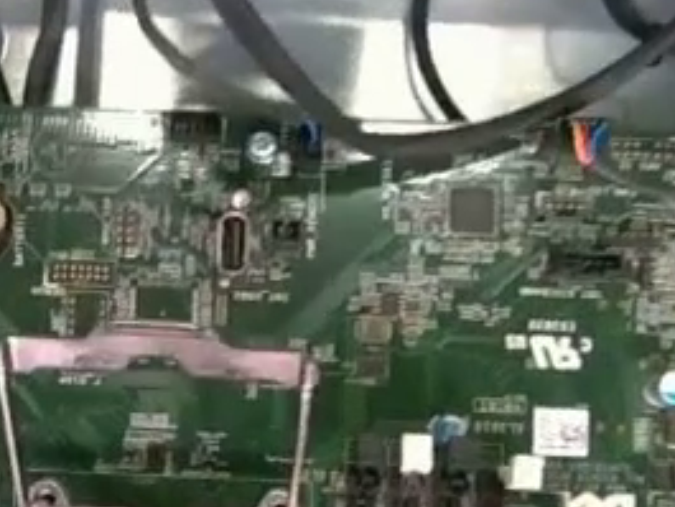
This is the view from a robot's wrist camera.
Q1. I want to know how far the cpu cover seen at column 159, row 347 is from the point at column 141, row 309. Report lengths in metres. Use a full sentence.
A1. Taking depth into account, the cpu cover seen at column 159, row 347 and the point at column 141, row 309 are 0.011 m apart.

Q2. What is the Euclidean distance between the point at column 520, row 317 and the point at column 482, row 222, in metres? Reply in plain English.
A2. Straight-line distance, the point at column 520, row 317 to the point at column 482, row 222: 0.025 m.

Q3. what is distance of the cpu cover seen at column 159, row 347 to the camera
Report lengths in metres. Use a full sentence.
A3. Along the camera's viewing axis, the cpu cover seen at column 159, row 347 is 0.238 m out.

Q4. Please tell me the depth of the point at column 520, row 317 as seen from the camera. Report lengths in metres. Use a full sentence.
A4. The range from the camera to the point at column 520, row 317 is 0.251 m.

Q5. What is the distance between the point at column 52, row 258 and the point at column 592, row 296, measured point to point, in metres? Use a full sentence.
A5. The point at column 52, row 258 and the point at column 592, row 296 sit about 0.131 m from each other.

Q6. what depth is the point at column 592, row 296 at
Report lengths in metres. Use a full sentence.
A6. The point at column 592, row 296 sits 0.254 m from the camera.

